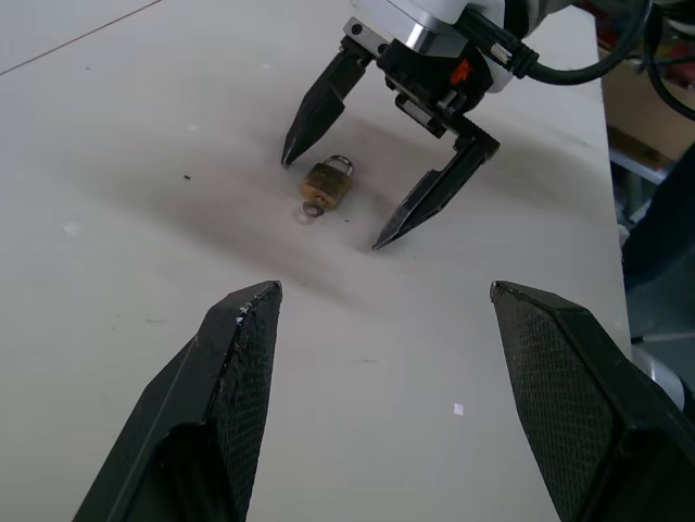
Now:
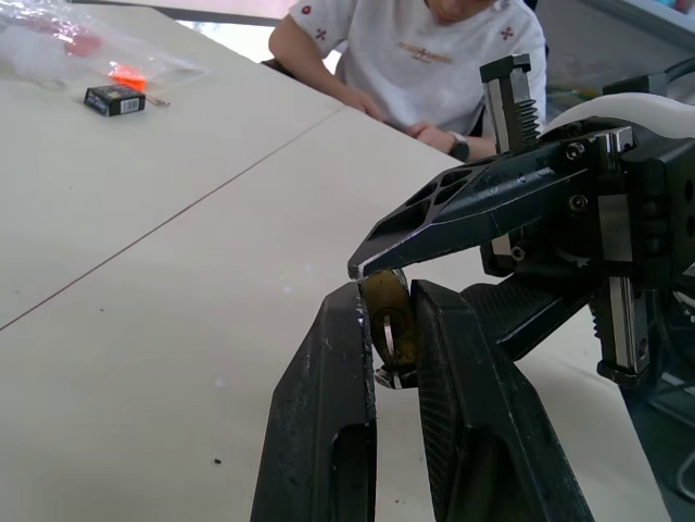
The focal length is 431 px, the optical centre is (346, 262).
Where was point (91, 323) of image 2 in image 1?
[82, 85]
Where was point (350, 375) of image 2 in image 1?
on the gripper
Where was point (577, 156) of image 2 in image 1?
moved
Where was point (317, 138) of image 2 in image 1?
out of view
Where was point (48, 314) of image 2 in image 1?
[43, 76]
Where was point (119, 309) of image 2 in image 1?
[107, 76]
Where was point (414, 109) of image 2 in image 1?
out of view
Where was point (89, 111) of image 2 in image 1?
out of view
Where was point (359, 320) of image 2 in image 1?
on the gripper
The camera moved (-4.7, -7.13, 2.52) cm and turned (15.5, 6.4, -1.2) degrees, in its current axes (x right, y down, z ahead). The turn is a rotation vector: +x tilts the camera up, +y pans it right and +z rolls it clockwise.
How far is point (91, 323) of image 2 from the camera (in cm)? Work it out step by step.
Same point in image 1: (82, 85)
Lens distortion: small
With the camera's turn undone = (82, 85) rotated by (-15.5, -6.4, 1.2) degrees = (37, 197)
Parallax in y = 197 - 323 = -126 px
Pixels from centre = 197 - 262 = -65 px
Depth = (focal length · move down - pixels from centre · move ahead) / parallax = (431 · (-7.13) - (-65) · 2.52) / (-126) = (-3073.03 - (-163.8)) / (-126) = -2909.23 / (-126) = 23.1 cm
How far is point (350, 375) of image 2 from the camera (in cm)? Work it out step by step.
Same point in image 1: it moves with the camera, so can't triangulate
Depth by eye ≈ 6.5 cm
